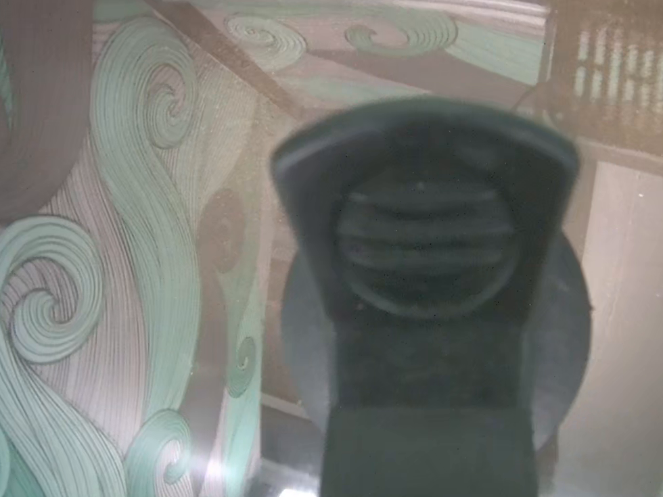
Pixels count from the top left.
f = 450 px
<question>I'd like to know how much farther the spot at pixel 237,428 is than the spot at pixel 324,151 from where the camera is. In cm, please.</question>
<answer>10.3</answer>
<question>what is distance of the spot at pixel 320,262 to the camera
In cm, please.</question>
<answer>5.6</answer>
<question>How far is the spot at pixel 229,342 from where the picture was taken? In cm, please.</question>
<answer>15.6</answer>
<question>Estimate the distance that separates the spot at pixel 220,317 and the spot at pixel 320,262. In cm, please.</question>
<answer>10.8</answer>
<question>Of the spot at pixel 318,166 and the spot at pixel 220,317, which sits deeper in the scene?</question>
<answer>spot at pixel 220,317</answer>
